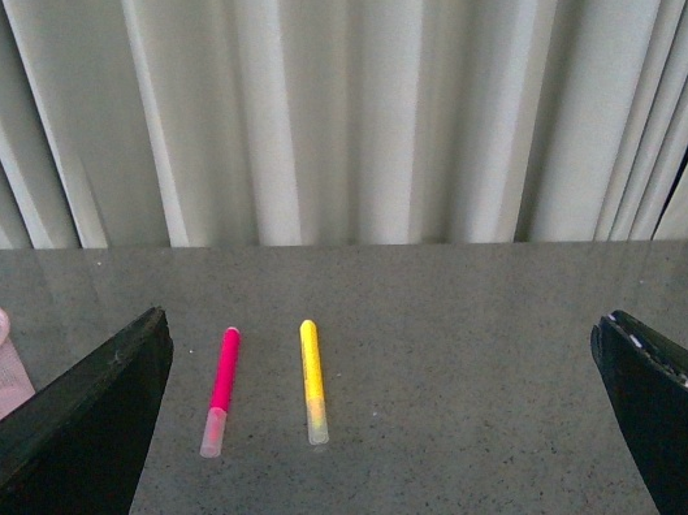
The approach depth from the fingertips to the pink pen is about 217 millimeters.
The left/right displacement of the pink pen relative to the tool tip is 103 millimeters left.
